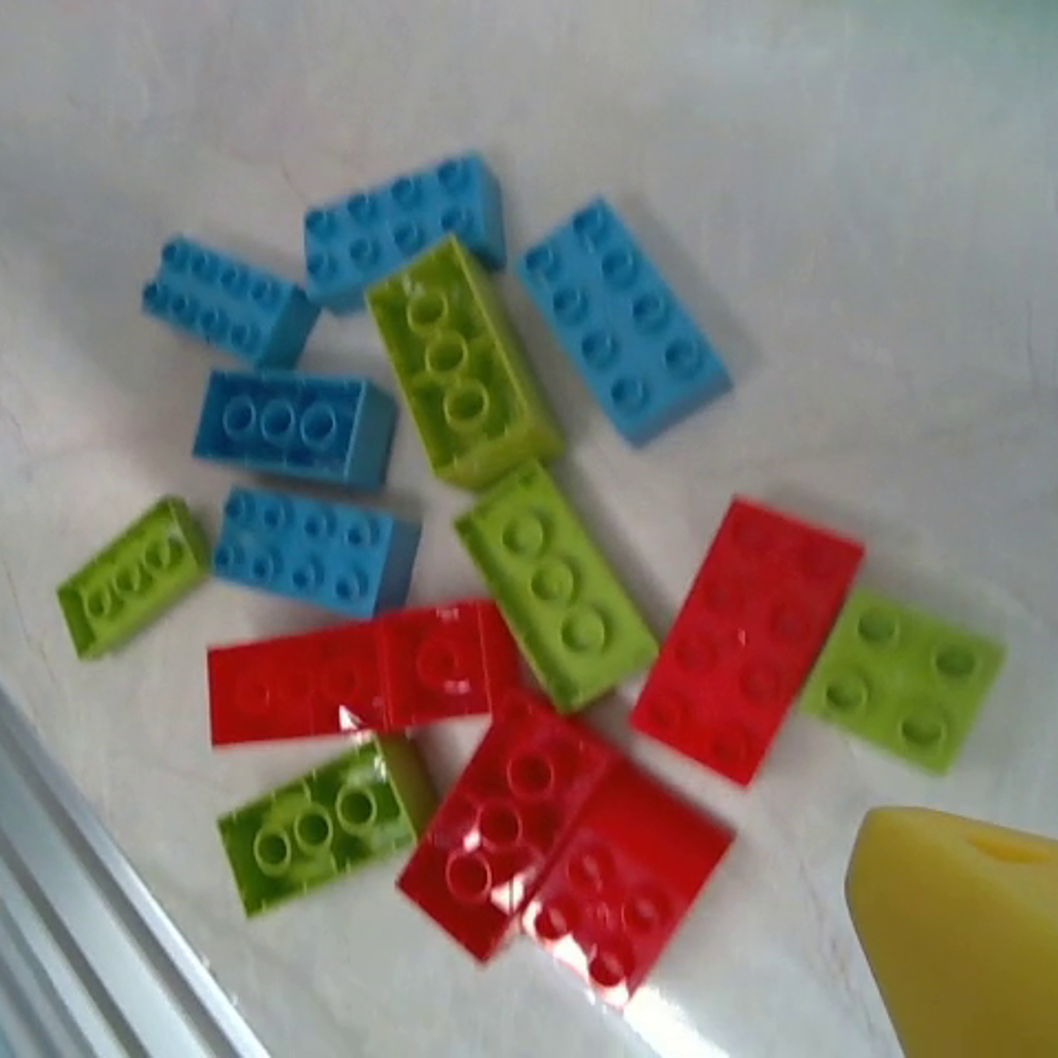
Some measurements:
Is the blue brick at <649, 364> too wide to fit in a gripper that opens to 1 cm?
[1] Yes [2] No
1
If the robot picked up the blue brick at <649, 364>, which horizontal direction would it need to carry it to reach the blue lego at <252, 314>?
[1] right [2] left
2
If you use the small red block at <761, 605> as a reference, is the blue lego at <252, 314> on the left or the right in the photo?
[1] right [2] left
2
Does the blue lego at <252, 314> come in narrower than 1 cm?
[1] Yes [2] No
2
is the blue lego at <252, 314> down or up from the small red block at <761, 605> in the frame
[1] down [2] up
2
